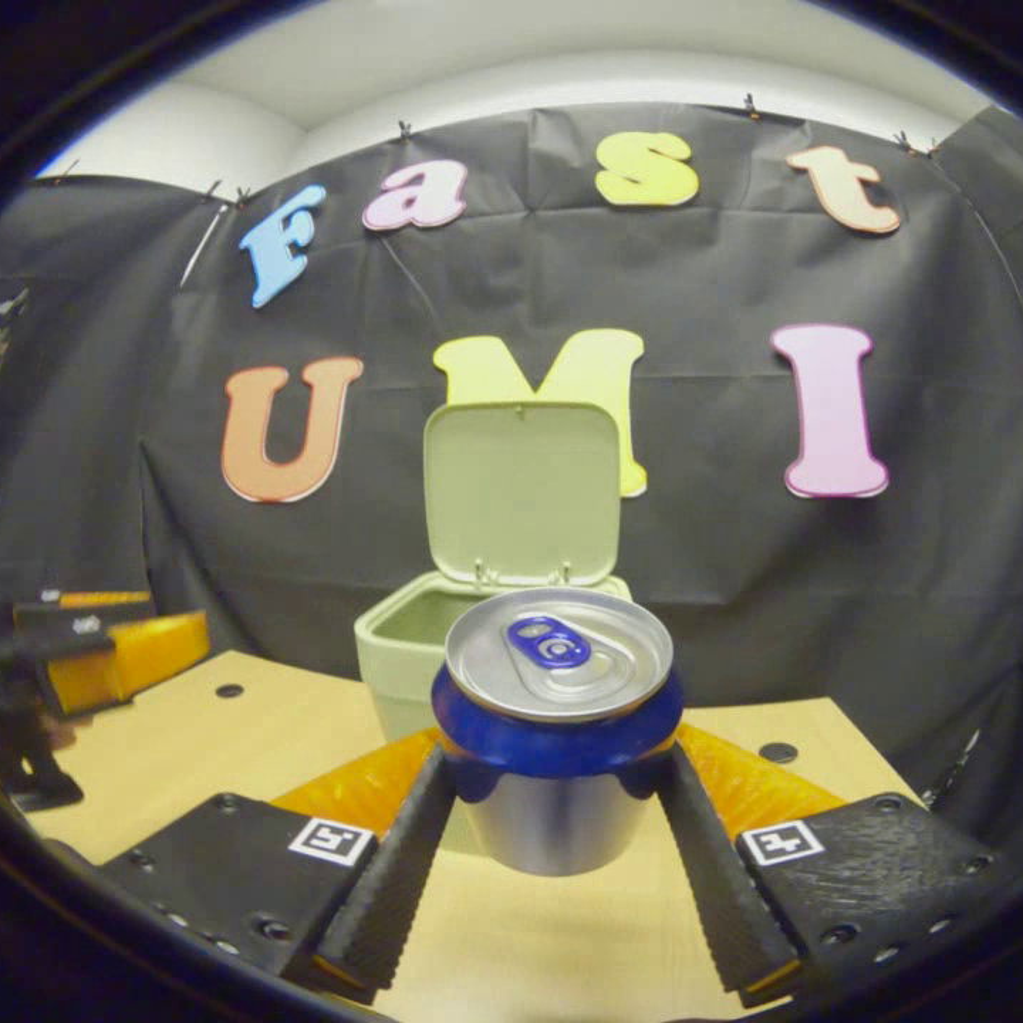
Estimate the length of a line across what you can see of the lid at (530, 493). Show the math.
Real size ≈ 18.7 cm
Edge pixels: (426, 493), (618, 493)
Size in the image = 618 - 426 = 192 px
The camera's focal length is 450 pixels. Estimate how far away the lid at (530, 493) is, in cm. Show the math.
Depth = focal length * real size / size in the image = 450 * 18.7 / 192 = 43.8 cm
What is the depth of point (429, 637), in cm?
39.4
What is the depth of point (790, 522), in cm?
59.0
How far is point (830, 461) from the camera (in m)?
0.56
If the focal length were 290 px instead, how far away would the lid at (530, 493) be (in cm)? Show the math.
Depth = focal length * real size / size in the image = 290 * 18.7 / 192 = 28.2 cm
